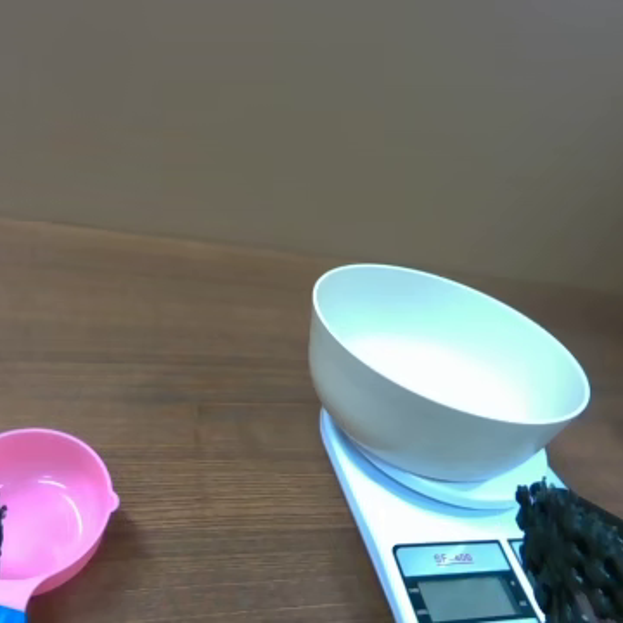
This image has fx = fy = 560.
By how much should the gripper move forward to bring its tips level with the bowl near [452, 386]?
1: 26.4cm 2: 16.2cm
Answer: 1: 26.4cm
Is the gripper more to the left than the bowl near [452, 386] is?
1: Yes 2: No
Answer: 1: Yes
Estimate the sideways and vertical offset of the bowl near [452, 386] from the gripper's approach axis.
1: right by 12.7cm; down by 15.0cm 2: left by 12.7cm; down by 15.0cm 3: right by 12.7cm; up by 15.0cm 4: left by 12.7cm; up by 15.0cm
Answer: 1: right by 12.7cm; down by 15.0cm
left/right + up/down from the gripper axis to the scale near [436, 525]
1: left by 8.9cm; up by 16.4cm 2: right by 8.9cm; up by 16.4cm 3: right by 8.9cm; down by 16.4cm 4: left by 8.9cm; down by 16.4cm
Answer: 3: right by 8.9cm; down by 16.4cm
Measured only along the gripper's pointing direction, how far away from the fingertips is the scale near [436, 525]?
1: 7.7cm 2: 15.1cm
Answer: 2: 15.1cm
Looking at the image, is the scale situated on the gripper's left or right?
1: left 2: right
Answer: 2: right
